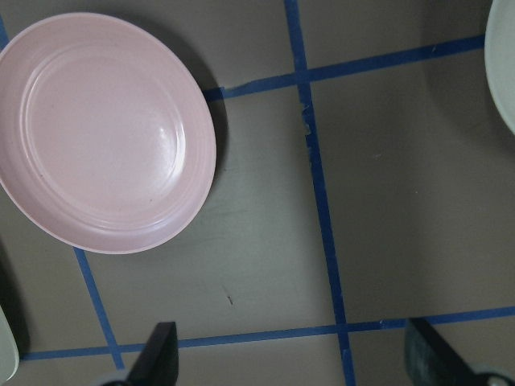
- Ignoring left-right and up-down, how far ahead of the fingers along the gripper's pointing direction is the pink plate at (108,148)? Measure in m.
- 0.180 meters more.
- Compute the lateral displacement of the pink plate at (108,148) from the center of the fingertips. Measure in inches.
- Probably 5.8 inches to the left.
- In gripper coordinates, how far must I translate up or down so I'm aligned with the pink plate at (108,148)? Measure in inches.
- Shift 3.1 inches up.
